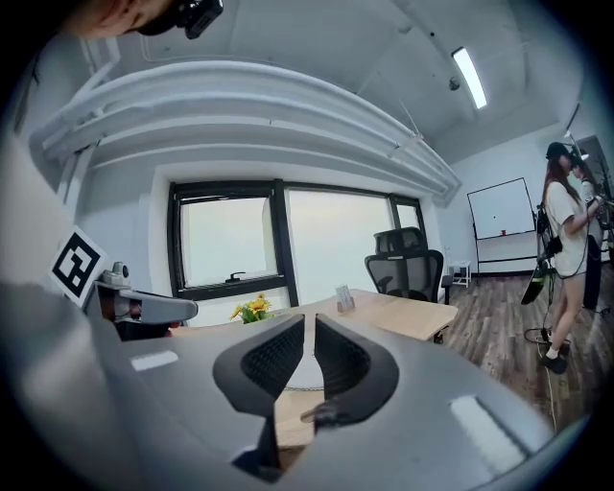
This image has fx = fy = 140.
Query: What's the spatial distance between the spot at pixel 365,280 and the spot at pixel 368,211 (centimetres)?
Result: About 88.0 centimetres, straight-line.
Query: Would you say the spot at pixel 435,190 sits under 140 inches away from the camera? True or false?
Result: True
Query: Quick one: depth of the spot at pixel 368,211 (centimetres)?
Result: I'd estimate 178.2 centimetres.
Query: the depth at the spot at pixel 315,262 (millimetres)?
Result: I'd estimate 1375 millimetres.
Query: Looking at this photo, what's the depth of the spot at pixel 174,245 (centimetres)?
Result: Looks like 86.2 centimetres.
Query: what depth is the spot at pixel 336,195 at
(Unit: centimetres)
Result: 158.9 centimetres.
